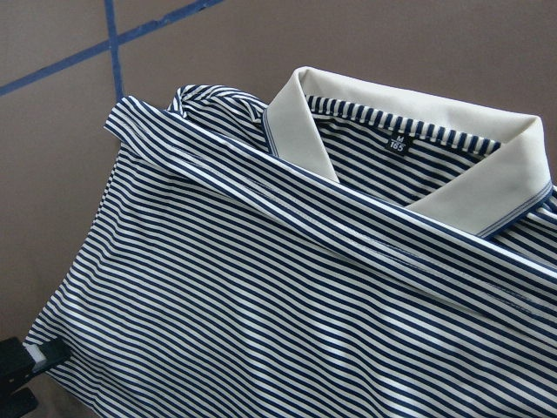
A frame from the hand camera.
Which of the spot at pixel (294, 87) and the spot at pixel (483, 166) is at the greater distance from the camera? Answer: The spot at pixel (294, 87).
